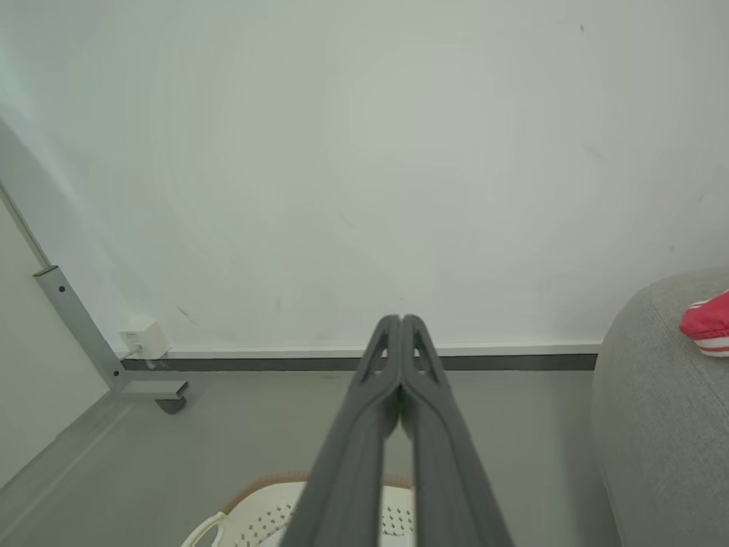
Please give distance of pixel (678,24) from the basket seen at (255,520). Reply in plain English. Looks like 846 millimeters.
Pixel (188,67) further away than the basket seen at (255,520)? yes
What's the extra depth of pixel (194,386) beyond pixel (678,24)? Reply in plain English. 528 millimeters more distance.
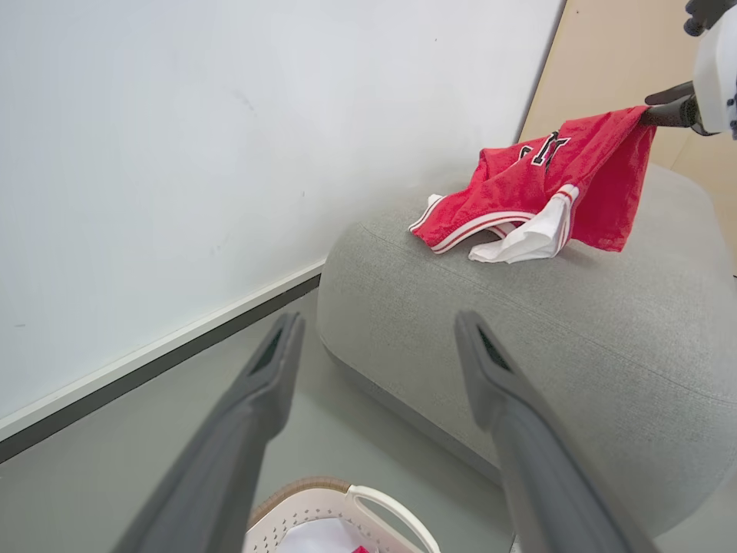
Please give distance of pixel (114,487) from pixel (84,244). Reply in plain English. Looks like 331 millimeters.
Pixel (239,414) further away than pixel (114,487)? no
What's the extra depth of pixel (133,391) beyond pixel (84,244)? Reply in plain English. 146 millimeters more distance.
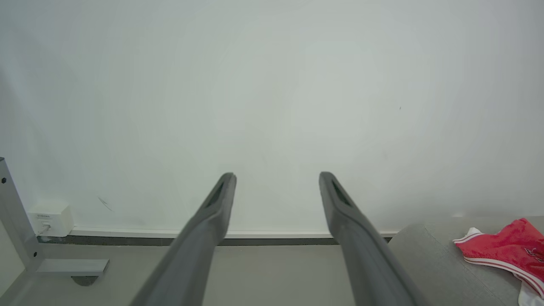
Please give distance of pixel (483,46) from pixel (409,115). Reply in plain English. Looks like 301 millimeters.
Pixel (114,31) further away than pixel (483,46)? no
